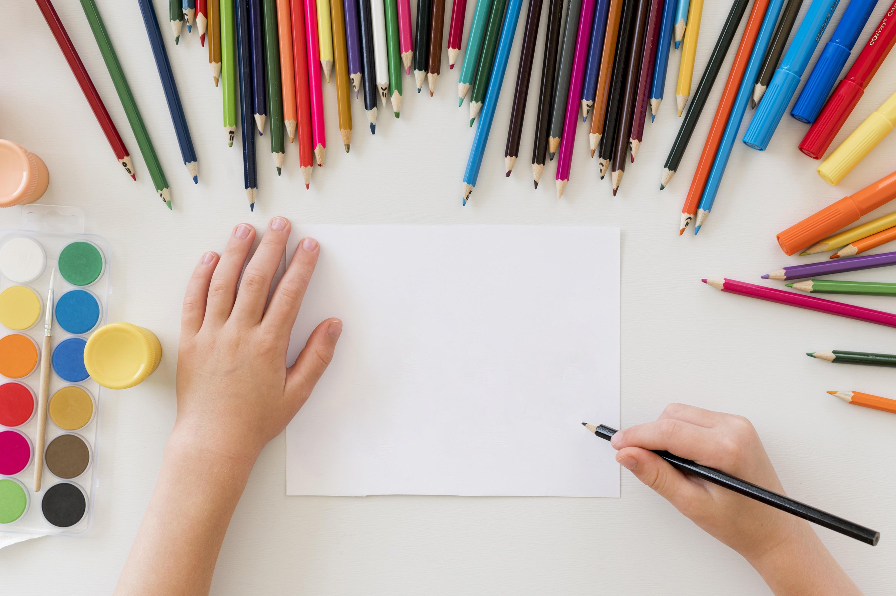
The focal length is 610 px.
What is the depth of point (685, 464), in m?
0.353
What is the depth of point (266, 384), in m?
0.385
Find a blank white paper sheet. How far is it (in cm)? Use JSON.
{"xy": [461, 362], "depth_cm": 40.3}
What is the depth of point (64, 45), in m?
0.386
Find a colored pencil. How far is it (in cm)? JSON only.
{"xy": [759, 492], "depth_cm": 32.0}
